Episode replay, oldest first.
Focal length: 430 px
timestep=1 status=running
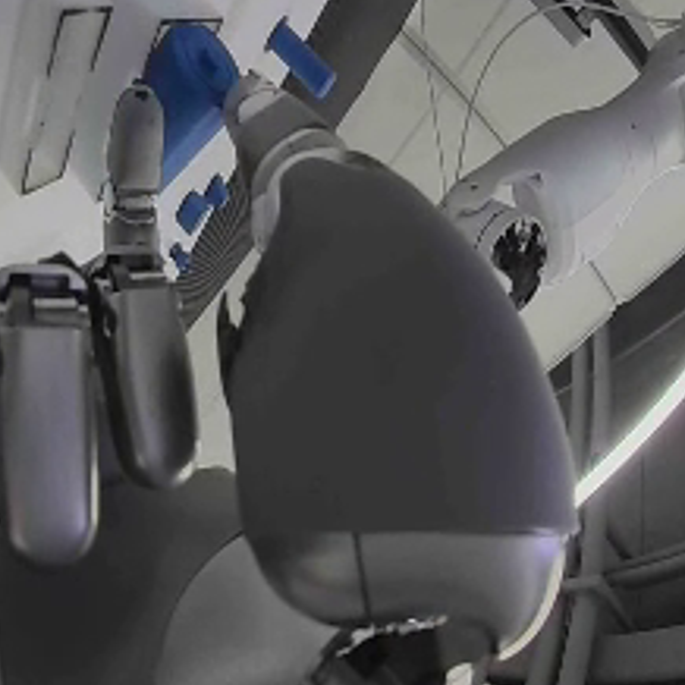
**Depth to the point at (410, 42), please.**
Measured from the camera, the point at (410, 42) is 1298 millimeters away.

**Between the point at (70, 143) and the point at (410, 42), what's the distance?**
distance from the point at (70, 143) to the point at (410, 42) is roughly 1443 millimeters

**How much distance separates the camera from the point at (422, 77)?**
In camera coordinates, the point at (422, 77) has a depth of 1354 millimeters.

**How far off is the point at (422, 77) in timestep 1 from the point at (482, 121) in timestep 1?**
The segment joining the point at (482, 121) in timestep 1 and the point at (422, 77) in timestep 1 has a length of 241 millimeters.

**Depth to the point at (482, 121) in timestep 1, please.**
The camera is separated from the point at (482, 121) in timestep 1 by 1388 millimeters.

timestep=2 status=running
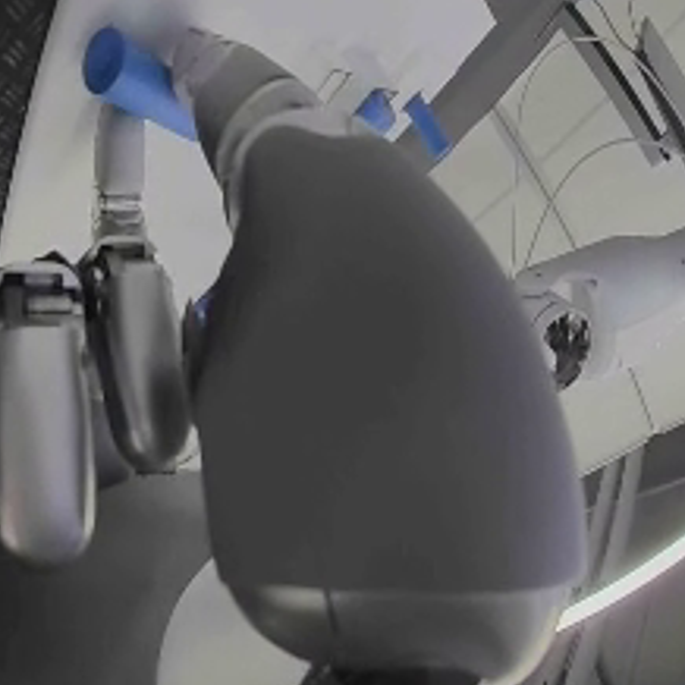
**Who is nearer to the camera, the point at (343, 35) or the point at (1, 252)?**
Checking the point at (343, 35) against the point at (1, 252), the one with less depth is the point at (1, 252).

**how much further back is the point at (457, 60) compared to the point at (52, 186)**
Along the depth axis, the point at (457, 60) lies beyond the point at (52, 186) by 234 millimeters.

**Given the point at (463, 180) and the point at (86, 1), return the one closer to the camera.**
The point at (463, 180) and the point at (86, 1) differ in depth, and the closer of them is the point at (86, 1).

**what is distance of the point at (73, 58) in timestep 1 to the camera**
The distance from the camera to the point at (73, 58) in timestep 1 is 82 millimeters.

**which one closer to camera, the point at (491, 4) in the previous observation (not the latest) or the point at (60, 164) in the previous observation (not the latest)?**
In the depth comparison of the point at (491, 4) in the previous observation (not the latest) and the point at (60, 164) in the previous observation (not the latest), the closer one is the point at (60, 164) in the previous observation (not the latest).

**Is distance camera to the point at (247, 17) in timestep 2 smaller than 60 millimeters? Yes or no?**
no

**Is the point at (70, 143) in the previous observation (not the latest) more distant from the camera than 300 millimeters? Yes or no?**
no

